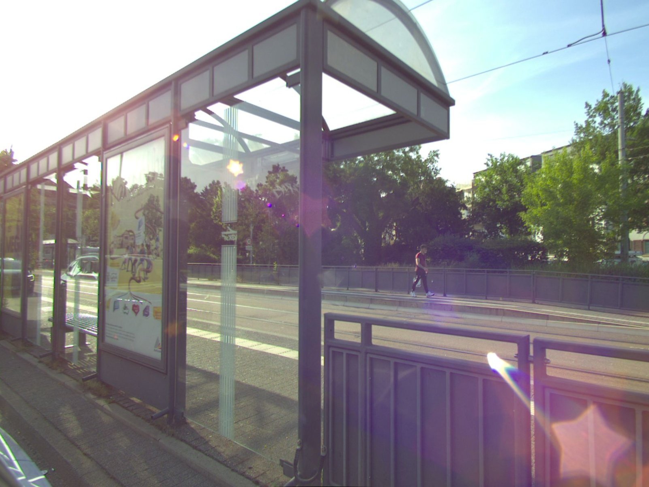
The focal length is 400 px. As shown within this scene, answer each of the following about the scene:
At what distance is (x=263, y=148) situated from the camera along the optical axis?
16.6ft

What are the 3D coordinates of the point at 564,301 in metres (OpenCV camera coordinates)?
(6.90, 1.61, 11.64)

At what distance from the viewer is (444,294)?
14053mm

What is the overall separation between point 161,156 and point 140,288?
2116cm

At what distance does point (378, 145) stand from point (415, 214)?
28018 mm

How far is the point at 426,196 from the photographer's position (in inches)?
1248

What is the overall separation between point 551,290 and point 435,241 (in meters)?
15.7

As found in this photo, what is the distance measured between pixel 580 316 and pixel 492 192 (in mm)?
23078

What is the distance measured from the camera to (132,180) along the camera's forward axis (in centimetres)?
350

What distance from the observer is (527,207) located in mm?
28859

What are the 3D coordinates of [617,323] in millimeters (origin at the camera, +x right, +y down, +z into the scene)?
(6311, 1671, 8724)

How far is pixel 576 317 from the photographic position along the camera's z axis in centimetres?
914

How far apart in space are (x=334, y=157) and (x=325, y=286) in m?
13.6

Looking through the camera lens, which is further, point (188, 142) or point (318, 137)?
point (188, 142)

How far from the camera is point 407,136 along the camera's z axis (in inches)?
148

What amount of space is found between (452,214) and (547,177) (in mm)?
7727

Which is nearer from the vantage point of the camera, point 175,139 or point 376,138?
point 175,139

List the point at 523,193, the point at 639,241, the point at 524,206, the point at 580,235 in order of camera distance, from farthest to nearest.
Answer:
the point at 639,241
the point at 524,206
the point at 523,193
the point at 580,235

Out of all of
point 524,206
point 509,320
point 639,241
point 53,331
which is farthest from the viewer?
point 639,241

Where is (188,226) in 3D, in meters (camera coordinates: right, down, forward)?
(-1.04, -0.13, 3.07)

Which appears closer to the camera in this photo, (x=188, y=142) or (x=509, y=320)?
(x=188, y=142)

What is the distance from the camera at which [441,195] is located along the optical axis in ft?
105

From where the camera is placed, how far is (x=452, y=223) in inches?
1214
